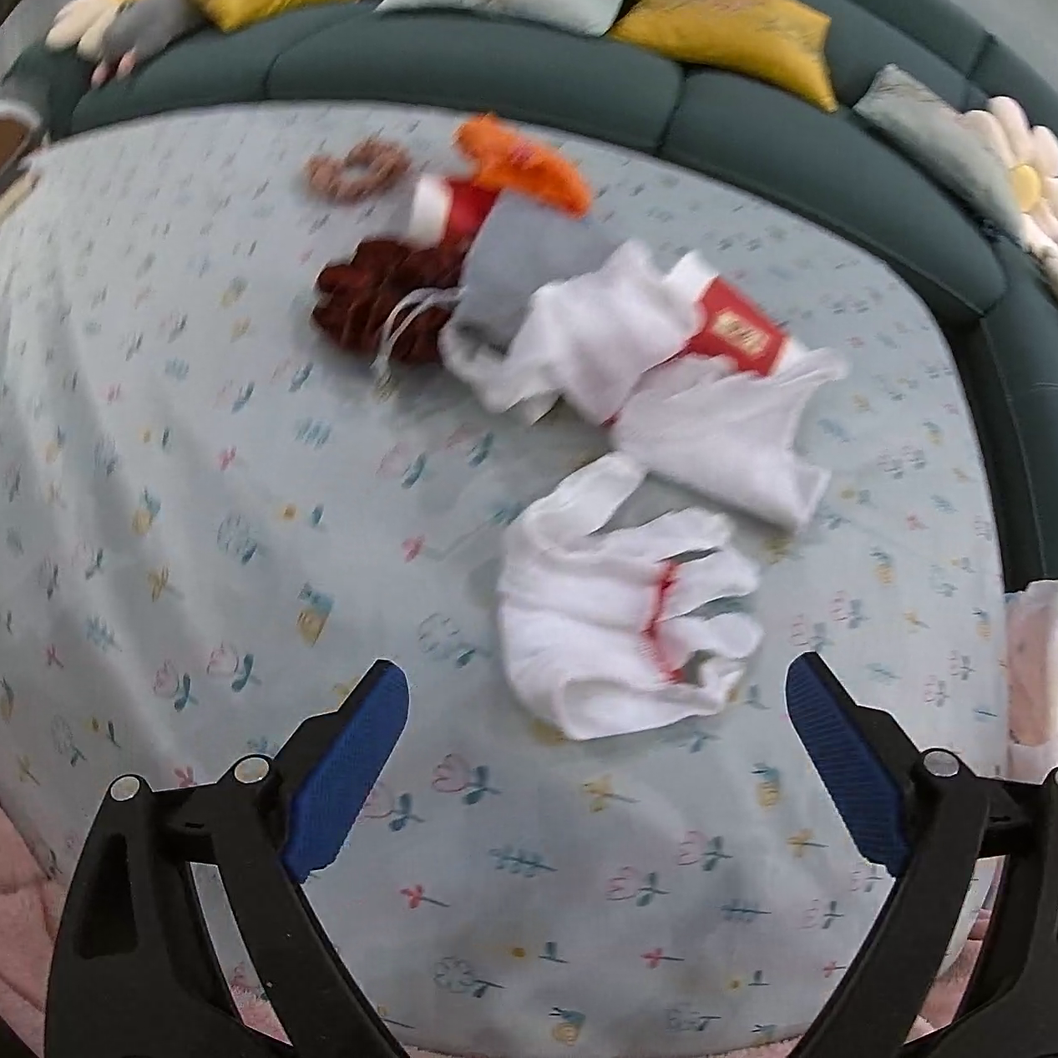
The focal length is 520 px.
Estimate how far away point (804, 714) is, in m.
0.102
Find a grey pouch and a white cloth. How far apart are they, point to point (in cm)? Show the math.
Grey pouch: pixel (529, 245), depth ≈ 22.0 cm
White cloth: pixel (602, 634), depth ≈ 19.2 cm
Difference in the image plane ≈ 17.7 cm
Depth difference = 22.0 − 19.2 = 2.8 cm
Total distance = √(difference in the image plane² + depth difference²) = √(17.7² + 2.8²) = 17.9 cm
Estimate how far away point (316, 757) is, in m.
0.072
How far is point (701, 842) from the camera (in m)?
0.172
